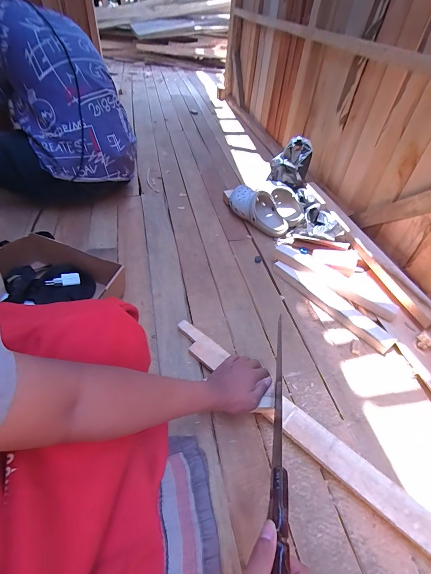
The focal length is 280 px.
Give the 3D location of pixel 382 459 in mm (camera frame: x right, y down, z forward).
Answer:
(310, 321, 528)

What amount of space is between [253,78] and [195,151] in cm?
76.4

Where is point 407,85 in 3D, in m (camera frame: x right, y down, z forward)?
(0.528, -0.554, 0.780)

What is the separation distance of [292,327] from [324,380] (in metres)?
0.147

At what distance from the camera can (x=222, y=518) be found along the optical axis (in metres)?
0.456

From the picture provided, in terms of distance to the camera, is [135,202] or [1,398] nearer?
[1,398]

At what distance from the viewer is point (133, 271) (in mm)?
829

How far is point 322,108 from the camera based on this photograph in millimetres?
1152

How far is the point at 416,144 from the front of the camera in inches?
31.05

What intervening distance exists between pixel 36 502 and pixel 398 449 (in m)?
0.610

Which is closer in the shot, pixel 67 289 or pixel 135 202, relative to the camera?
pixel 67 289

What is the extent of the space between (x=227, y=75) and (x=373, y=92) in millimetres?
1591

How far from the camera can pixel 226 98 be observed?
6.661ft

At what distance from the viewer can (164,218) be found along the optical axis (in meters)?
1.037

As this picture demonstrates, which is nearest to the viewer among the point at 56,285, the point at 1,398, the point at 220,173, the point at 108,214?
the point at 1,398

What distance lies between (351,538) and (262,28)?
2064mm

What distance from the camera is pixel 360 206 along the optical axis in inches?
40.33

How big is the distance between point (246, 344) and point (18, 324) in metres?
0.467

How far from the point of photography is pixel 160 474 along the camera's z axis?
479 millimetres

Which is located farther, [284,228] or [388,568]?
[284,228]

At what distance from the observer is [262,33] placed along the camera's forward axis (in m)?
1.547

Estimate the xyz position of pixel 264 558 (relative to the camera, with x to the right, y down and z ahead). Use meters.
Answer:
(0.048, 0.267, 0.279)

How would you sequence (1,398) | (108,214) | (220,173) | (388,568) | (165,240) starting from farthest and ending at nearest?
(220,173) → (108,214) → (165,240) → (388,568) → (1,398)
